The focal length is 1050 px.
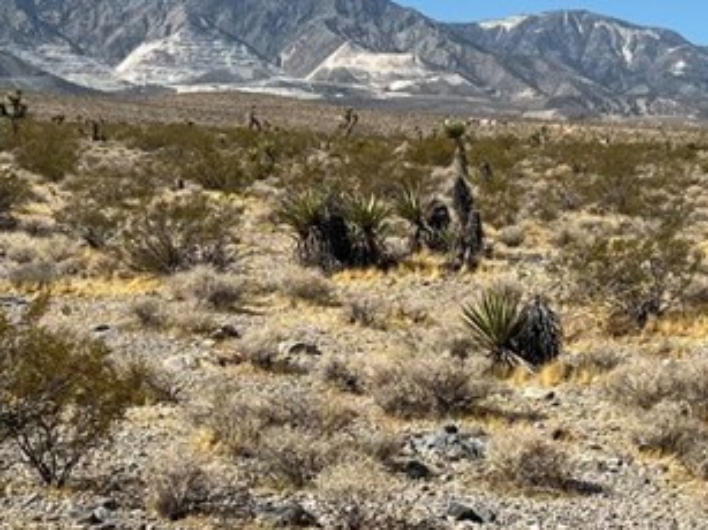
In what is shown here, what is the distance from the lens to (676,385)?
35.8 feet

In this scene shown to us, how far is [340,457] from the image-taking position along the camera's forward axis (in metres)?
9.34

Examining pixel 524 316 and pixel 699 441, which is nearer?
pixel 699 441

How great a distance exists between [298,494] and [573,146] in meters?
43.2

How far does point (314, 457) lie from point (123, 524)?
1.71 m

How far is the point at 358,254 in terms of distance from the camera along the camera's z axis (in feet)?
65.1

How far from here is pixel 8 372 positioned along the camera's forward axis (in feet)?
25.7

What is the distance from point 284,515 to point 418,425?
2.85 m

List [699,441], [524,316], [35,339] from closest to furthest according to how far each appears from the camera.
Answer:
[35,339]
[699,441]
[524,316]

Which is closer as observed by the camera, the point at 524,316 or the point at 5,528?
the point at 5,528

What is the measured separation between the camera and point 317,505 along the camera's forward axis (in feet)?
28.0

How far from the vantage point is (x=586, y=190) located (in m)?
31.4

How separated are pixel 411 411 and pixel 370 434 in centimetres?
144

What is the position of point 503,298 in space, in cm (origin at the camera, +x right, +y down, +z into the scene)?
(200, 44, 1345)

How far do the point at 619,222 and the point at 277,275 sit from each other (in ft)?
34.1

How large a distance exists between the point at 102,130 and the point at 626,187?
32.5 metres

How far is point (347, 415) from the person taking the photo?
34.4 ft

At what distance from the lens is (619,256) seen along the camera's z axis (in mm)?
15881

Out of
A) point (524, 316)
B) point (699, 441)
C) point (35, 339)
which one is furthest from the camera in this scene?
point (524, 316)

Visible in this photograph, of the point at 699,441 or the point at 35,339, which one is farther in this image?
the point at 699,441

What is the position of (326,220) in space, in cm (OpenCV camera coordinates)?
(-38, -80, 1952)

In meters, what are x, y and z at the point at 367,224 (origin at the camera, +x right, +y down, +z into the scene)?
(0.37, -0.73, 19.58)

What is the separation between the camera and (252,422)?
998 cm
